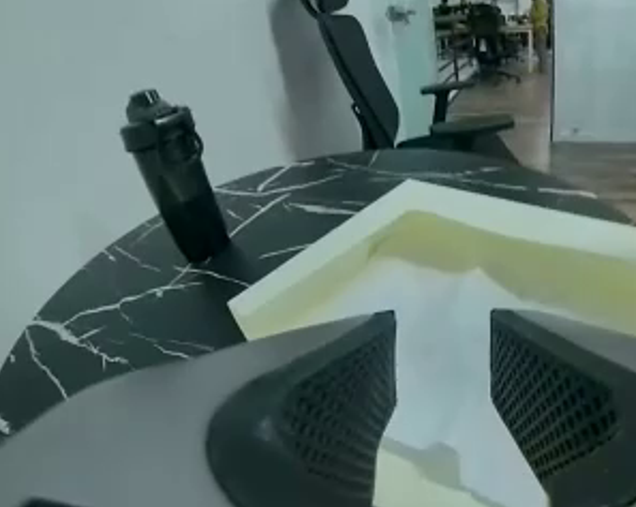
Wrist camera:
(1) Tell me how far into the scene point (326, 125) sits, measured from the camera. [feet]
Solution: 4.1 ft from the camera.
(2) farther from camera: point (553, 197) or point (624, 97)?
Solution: Point (624, 97), it's more distant.
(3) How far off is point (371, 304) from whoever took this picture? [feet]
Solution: 1.0 ft or so.
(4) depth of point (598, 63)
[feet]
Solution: The depth is 3.9 ft.
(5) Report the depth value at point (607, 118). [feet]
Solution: Estimated at 4.4 ft.
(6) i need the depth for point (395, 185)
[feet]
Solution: It's 1.7 ft away.
